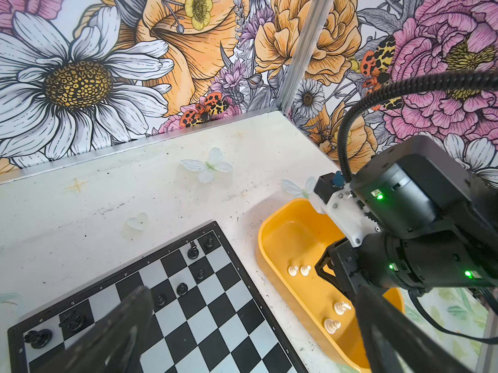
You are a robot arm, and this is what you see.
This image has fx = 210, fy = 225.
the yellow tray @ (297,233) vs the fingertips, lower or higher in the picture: Higher
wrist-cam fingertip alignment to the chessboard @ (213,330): Left by 5.6 cm and down by 22.5 cm
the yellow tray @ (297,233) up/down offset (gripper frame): Down by 20.7 cm
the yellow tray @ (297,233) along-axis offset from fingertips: 28.6 cm
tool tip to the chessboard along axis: 11.5 cm
